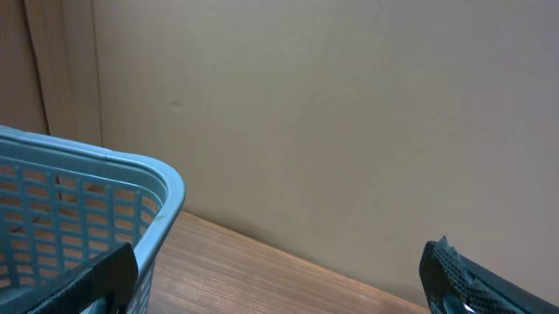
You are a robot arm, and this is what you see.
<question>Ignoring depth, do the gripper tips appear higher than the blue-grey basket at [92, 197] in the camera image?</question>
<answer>No.</answer>
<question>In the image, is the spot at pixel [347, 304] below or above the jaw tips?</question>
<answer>Below.</answer>
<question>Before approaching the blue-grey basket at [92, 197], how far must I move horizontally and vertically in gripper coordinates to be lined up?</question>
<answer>Left 22.7 centimeters and down 12.0 centimeters.</answer>
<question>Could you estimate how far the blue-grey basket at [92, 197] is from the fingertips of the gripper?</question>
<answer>Roughly 33.3 centimeters.</answer>
